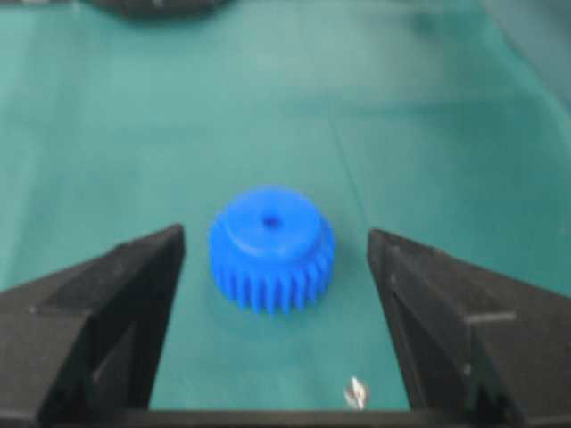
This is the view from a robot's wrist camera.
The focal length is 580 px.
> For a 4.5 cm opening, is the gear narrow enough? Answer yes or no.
No
